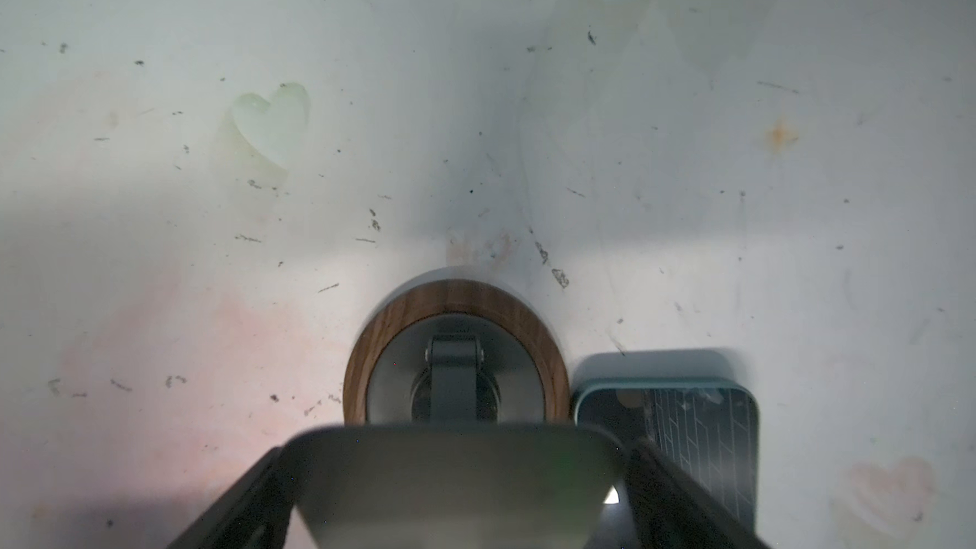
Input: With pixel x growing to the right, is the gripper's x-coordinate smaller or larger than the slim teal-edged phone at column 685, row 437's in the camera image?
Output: smaller
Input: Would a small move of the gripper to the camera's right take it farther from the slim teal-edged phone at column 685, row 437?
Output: no
